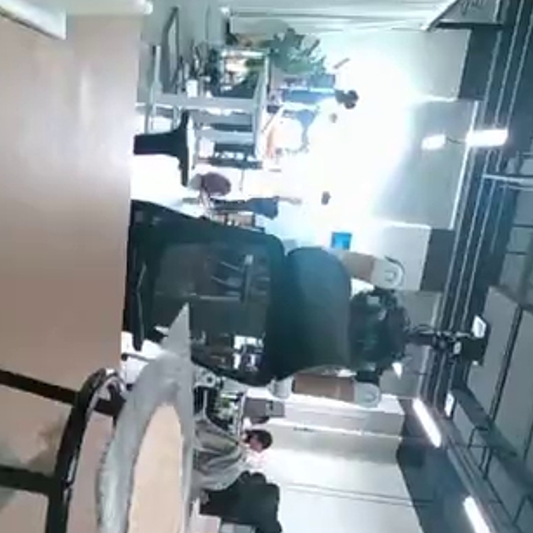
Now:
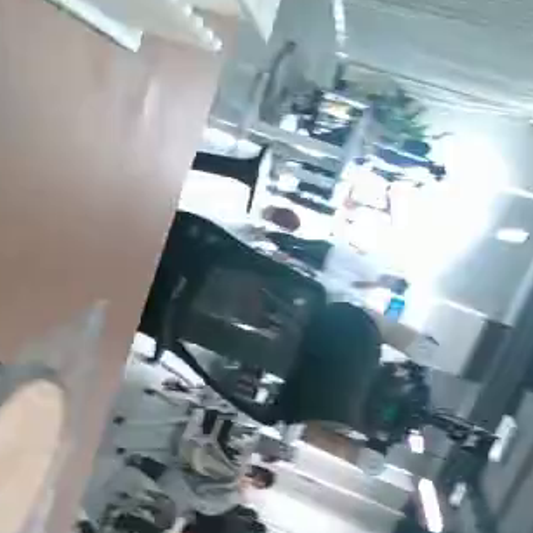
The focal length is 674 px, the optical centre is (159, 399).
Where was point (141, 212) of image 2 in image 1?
[100, 208]
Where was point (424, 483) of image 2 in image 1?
[415, 402]
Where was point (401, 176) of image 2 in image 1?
[314, 112]
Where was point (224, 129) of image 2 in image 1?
[137, 109]
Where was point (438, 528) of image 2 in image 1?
[438, 442]
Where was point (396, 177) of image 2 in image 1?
[310, 115]
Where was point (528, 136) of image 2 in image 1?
[425, 42]
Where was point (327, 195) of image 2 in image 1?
[249, 150]
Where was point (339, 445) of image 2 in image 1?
[331, 387]
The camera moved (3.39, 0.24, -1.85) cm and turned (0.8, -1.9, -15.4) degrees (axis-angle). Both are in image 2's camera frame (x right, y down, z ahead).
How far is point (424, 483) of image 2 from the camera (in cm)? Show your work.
Match in image 1: (415, 402)
Lens distortion: small
Without the rotation = (415, 402) rotated by (-0.8, 1.9, 15.4) degrees = (429, 483)
Disparity in x = 429 − 424 = 5 px, too small to triangulate
Estimated depth ≈ 603.0 cm
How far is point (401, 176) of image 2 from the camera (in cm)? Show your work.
Match in image 1: (314, 112)
Lens distortion: small
Without the rotation = (314, 112) rotated by (-0.8, 1.9, 15.4) degrees = (407, 175)
Disparity in x = 407 − 401 = 6 px, too small to triangulate
Estimated depth ≈ 545.3 cm
